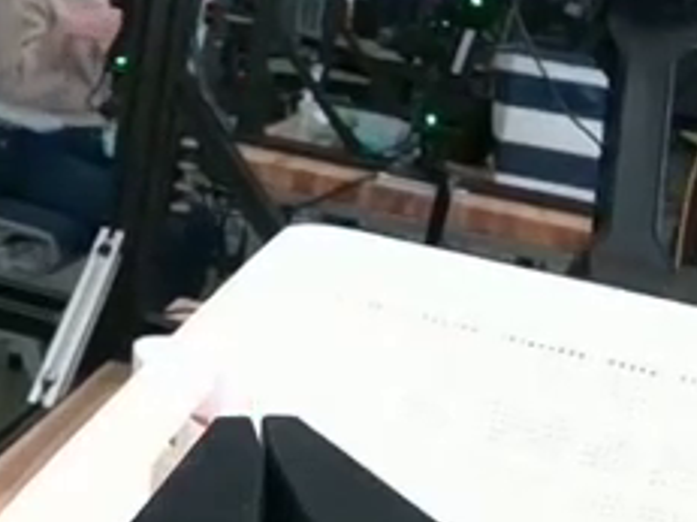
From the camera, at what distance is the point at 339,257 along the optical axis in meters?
0.43

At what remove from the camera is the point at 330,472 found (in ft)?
0.29

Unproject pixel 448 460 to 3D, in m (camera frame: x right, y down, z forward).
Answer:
(0.041, 0.086, 0.431)

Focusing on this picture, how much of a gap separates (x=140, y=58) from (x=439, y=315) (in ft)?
1.21

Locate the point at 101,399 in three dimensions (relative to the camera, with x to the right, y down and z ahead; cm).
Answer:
(-17.9, 10.0, 69.0)

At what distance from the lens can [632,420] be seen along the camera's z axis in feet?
1.40

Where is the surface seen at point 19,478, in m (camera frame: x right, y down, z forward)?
(-0.200, 0.132, 0.570)

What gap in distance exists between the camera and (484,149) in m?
1.78

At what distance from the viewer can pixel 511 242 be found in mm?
1577

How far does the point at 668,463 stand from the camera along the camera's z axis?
0.43 metres

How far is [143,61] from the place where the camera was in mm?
704

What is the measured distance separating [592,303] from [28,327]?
543 millimetres

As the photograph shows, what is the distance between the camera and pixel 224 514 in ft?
0.26

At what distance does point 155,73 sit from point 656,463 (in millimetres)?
444

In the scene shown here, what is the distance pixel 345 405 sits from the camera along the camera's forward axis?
42.9 centimetres
